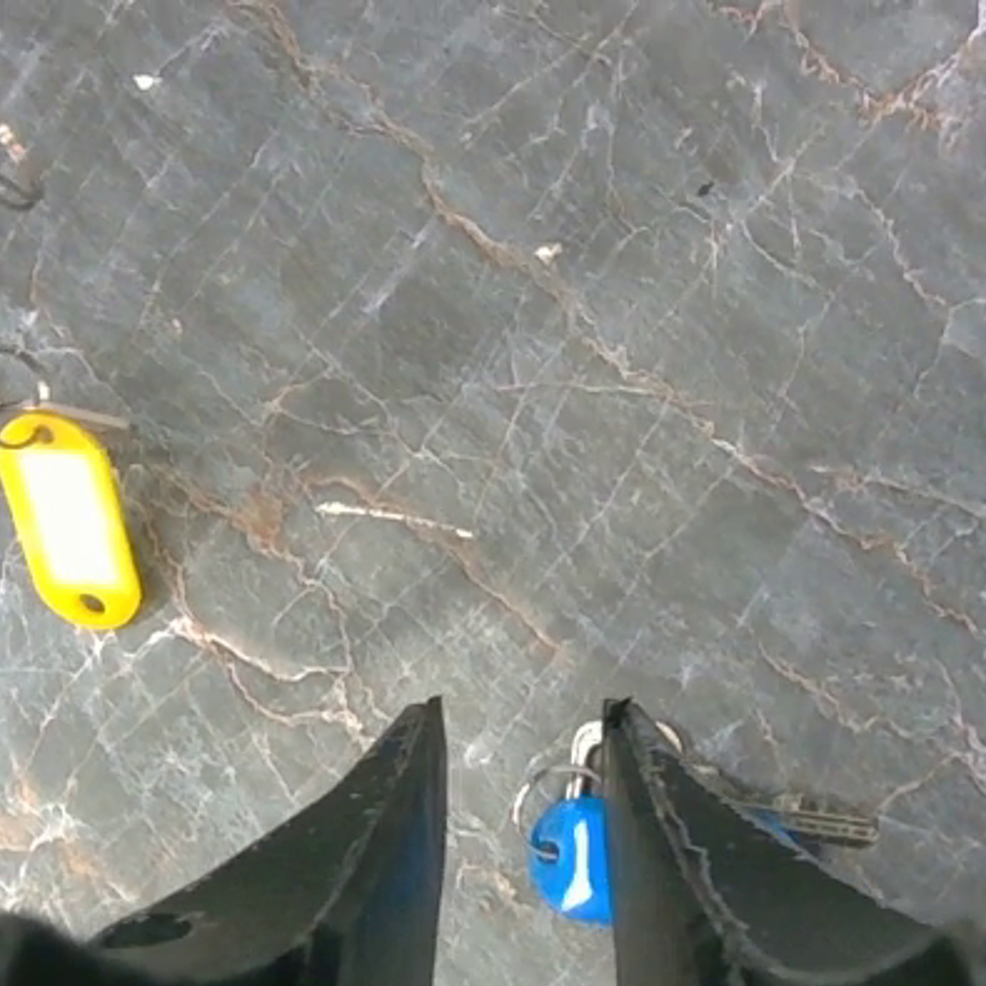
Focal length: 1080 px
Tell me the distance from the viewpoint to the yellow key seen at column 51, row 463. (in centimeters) 19.9
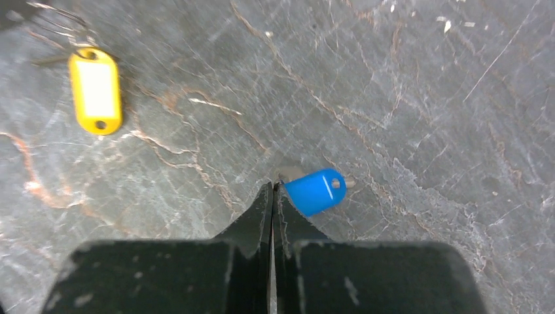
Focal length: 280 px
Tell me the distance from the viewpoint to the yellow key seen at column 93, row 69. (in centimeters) 14.8
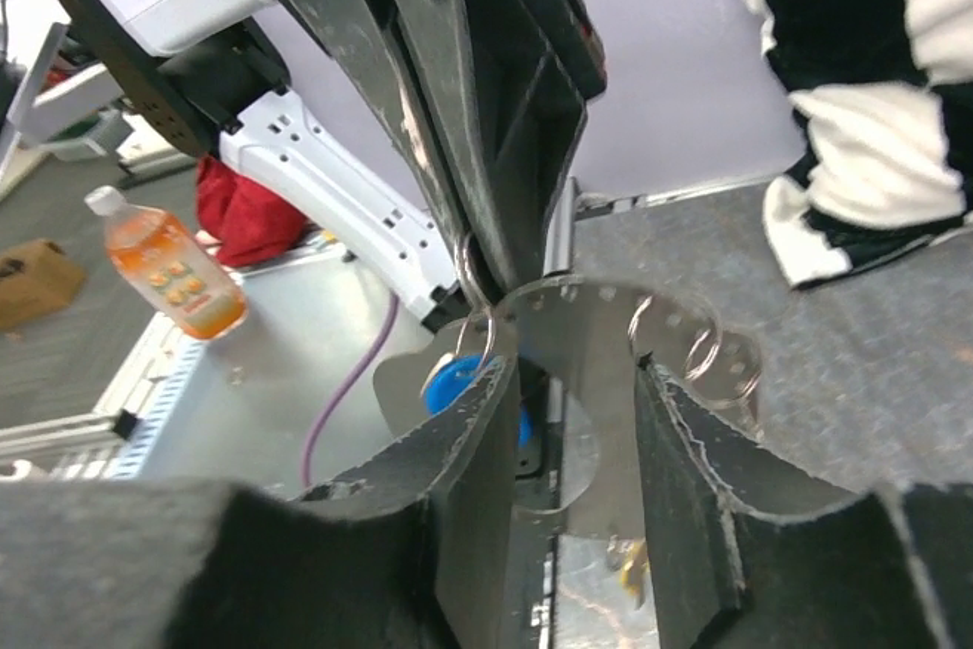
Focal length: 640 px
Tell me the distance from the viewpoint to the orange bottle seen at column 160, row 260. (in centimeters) 70.0
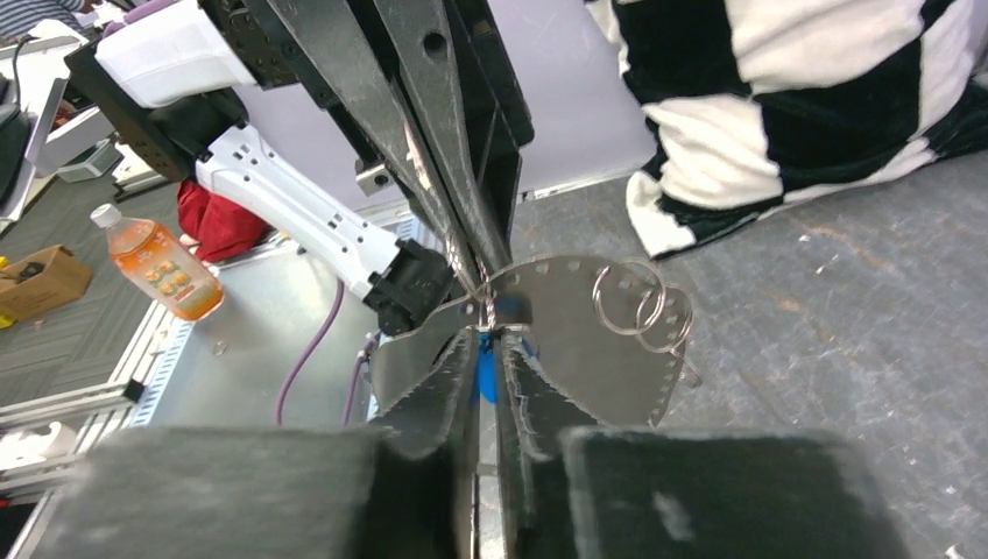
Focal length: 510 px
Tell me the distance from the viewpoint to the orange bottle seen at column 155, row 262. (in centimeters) 70.1
